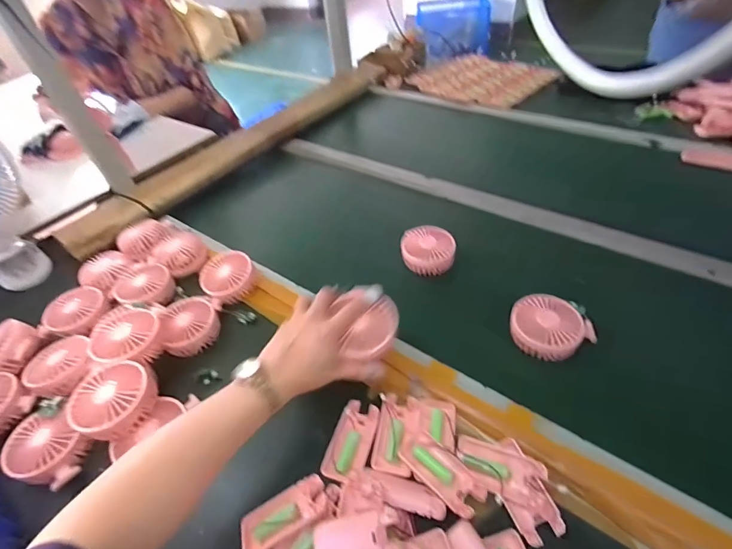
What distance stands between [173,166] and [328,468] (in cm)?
76.4

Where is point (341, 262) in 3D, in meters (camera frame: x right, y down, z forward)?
(-0.059, -0.029, 0.898)

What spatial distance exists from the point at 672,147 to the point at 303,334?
88.5cm

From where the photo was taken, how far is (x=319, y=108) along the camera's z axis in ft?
3.357

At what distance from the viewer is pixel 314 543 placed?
379 mm

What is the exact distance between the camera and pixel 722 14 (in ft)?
2.669

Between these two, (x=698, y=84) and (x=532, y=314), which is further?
(x=698, y=84)

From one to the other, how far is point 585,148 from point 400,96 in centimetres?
53.5

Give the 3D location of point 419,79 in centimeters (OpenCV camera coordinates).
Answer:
(16.7, -60.9, 118.8)

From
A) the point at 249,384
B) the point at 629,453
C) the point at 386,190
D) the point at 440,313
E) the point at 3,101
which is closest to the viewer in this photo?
the point at 249,384

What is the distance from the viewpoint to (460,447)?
0.444m

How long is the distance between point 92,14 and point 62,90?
572 mm

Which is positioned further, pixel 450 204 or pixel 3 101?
pixel 3 101

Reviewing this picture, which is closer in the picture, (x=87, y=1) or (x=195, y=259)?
(x=195, y=259)

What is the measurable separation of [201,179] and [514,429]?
77.9cm

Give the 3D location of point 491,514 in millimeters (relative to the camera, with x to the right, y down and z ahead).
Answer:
(130, 250, 395)

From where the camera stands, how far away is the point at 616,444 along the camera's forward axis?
60.3 centimetres

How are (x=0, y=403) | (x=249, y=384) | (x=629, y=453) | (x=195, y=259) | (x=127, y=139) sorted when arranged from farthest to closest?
(x=127, y=139)
(x=195, y=259)
(x=629, y=453)
(x=0, y=403)
(x=249, y=384)

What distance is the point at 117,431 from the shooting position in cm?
43.7

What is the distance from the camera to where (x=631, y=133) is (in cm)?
87.6

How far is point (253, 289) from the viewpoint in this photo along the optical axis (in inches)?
25.35

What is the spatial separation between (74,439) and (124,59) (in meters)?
1.136

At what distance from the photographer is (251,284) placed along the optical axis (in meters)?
0.645
